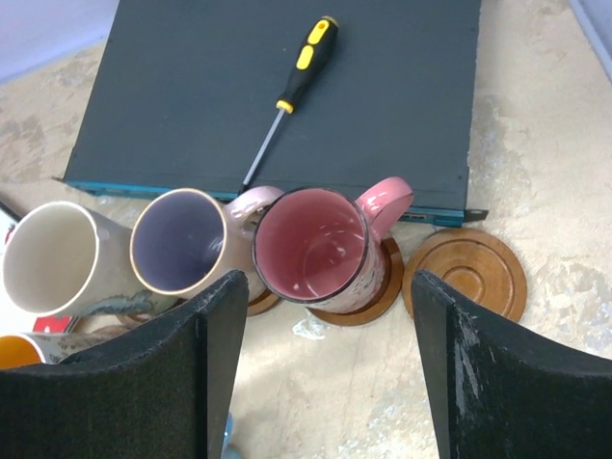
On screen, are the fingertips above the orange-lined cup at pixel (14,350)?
yes
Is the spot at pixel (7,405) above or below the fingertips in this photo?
below
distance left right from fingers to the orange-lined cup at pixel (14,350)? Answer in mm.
left by 267 millimetres
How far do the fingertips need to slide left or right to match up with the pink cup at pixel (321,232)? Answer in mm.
left by 9 millimetres
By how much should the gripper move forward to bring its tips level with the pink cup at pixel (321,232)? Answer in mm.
about 152 millimetres
